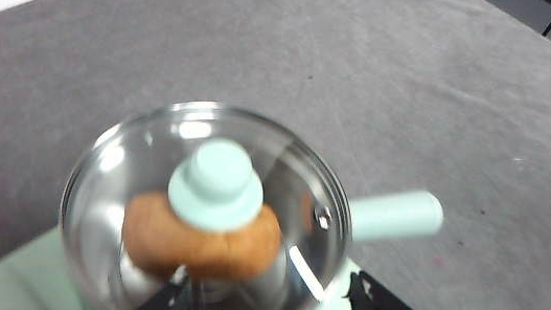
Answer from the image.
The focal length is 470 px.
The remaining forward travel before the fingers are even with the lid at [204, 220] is 4 inches.
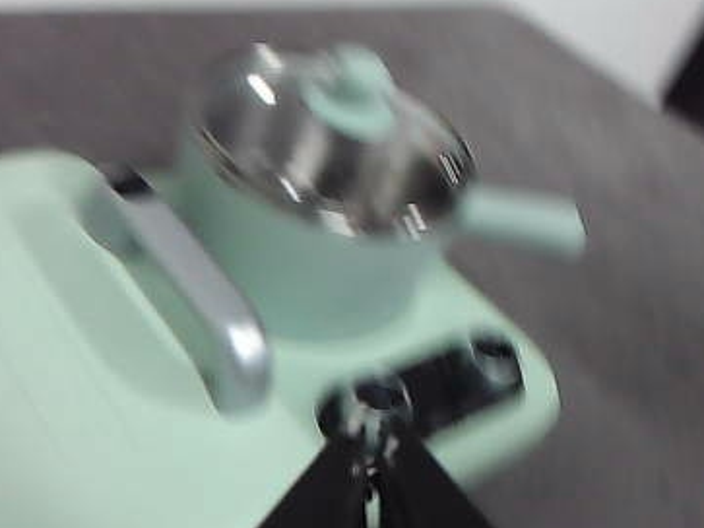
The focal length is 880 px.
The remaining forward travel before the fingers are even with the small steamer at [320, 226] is 11 inches.
